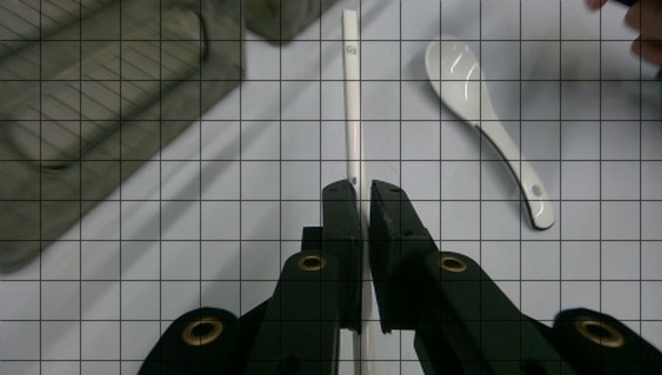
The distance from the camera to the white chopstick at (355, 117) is 12.1 cm.
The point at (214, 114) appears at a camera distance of 18.8 cm.
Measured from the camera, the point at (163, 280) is 14.0 cm away.
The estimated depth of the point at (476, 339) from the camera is 5.0 cm.
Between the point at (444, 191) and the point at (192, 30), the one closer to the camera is the point at (192, 30).
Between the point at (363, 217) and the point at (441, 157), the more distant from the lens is the point at (441, 157).
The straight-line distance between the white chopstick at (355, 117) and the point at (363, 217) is 4.1 cm.
